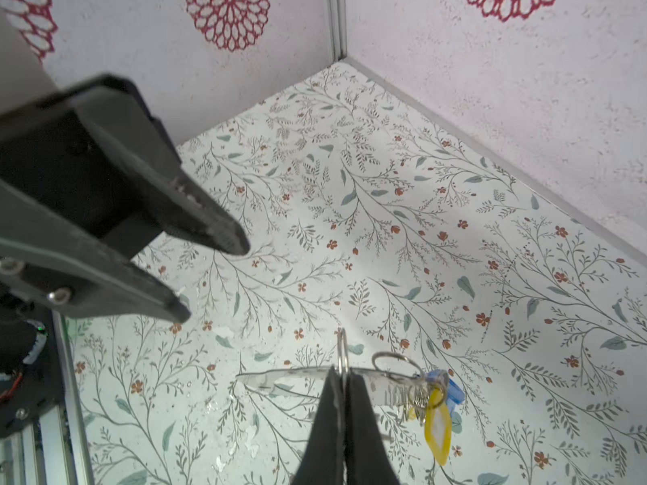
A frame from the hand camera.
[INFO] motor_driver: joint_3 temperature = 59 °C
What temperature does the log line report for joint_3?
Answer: The log reports 59 °C for joint_3.
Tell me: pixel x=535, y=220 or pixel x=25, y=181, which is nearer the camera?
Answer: Pixel x=25, y=181 is closer to the camera.
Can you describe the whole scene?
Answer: A white surface printed with leafy branches and small reddish flowers fills most of the view, with pale walls or panels bearing red patterns behind it. Dark gripper parts reach in from the left, and another slim pointed dark part rises from the bottom. Near the bottom lies a thin metallic item beside small yellow and blue pieces.
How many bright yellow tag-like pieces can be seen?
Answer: There is one bright yellow tag-like piece.
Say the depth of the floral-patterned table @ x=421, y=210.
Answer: About 44.2 centimeters from the camera.
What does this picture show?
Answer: It shows dark gripper jaws over a white surface with a floral pattern, where a thin metallic item lies near small yellow and blue pieces.
